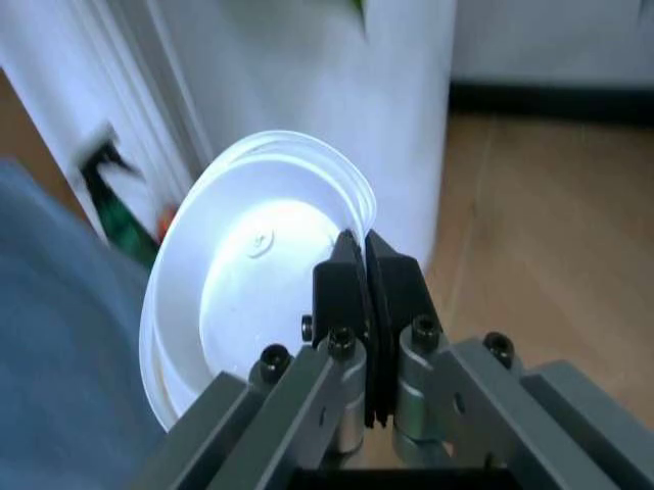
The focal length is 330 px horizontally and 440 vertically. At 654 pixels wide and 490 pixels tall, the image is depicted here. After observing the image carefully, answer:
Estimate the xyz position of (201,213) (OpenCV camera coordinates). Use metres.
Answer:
(-0.062, -0.014, 0.168)

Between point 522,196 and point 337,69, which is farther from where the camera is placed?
point 522,196

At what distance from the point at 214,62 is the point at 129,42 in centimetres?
30.4

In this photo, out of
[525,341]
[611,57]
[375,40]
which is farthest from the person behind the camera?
[611,57]

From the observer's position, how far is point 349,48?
295 millimetres

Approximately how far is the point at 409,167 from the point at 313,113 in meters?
0.130

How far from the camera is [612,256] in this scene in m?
0.508

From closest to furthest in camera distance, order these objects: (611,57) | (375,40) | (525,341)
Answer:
(375,40), (525,341), (611,57)

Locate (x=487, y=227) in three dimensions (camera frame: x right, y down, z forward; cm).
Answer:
(29.4, -3.1, 59.4)

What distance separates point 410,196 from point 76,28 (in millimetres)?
534

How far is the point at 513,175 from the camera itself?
0.657 metres

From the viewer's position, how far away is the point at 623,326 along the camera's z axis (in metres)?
0.447

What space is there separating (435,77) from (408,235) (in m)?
0.151

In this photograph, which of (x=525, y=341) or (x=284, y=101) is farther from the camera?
(x=525, y=341)

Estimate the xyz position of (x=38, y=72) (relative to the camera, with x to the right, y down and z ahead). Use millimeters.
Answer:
(-443, -207, 512)

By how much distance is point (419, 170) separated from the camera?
0.404 meters

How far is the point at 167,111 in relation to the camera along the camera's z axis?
0.599 metres

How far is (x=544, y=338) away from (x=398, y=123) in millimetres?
318

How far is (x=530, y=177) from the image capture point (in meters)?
0.644

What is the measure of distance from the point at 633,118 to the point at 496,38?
0.920ft

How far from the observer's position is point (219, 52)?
1.046ft

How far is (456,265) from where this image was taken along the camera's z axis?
1.836 ft

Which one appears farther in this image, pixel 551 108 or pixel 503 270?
pixel 551 108
